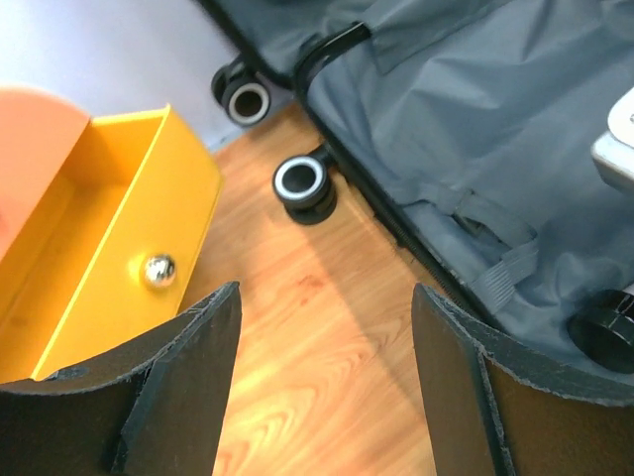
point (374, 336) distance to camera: 350 millimeters.
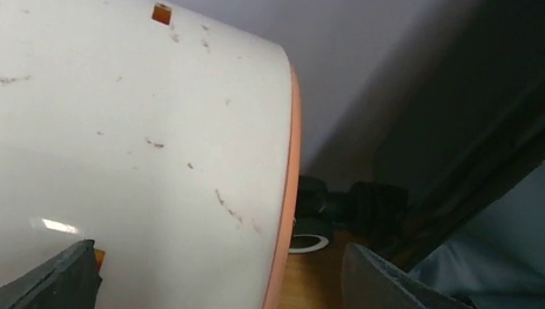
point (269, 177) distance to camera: 170 millimeters.
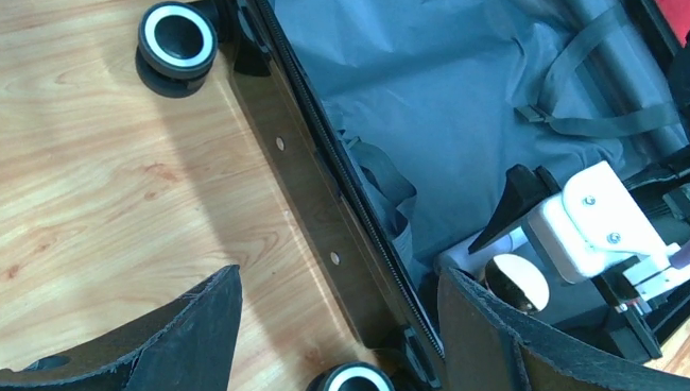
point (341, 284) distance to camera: 334 millimeters.
